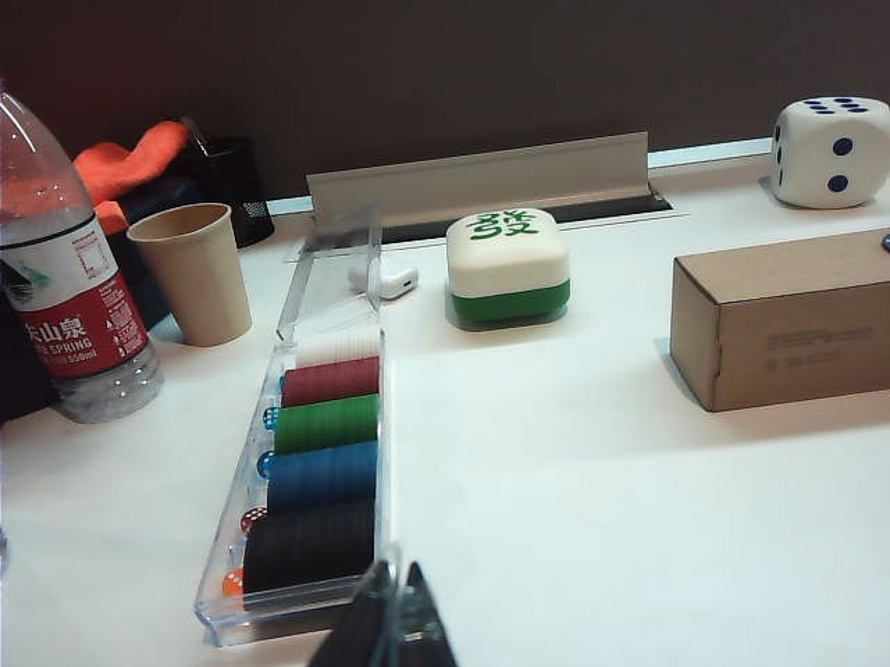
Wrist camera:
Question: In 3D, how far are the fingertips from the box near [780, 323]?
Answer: 29.2 cm.

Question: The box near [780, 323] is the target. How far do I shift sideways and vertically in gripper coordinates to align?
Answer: 17.3 cm right / 7.3 cm down.

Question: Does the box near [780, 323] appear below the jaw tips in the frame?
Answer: No.

